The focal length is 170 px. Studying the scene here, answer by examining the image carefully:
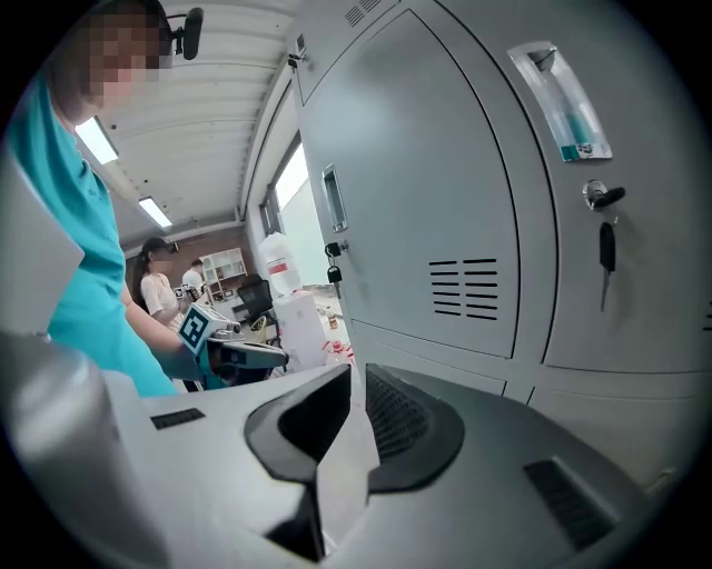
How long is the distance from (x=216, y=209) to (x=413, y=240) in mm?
4916

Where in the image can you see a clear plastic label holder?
[562,106]

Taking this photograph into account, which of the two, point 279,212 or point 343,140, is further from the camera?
point 279,212

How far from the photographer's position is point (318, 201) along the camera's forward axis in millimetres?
293

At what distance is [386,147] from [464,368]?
0.28 metres

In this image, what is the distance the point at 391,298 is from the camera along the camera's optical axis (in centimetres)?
23.2

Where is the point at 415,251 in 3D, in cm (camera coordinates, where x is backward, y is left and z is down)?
(-18.1, -6.4, -3.5)

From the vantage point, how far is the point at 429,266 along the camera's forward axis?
17.3 cm

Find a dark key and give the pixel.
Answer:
(606, 248)

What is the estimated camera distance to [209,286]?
10.929ft

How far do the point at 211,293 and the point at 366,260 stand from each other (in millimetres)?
4756

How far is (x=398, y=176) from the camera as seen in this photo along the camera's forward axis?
0.539 ft

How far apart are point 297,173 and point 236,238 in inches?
114.10

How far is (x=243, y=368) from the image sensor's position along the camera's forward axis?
22.9cm

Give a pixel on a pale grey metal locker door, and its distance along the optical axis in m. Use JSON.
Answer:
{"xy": [445, 168], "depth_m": 0.127}

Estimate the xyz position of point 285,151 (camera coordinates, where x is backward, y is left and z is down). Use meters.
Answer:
(-1.817, 0.975, -1.763)

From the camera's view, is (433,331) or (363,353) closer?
(433,331)

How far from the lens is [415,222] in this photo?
17.0cm

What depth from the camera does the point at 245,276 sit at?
385.2cm
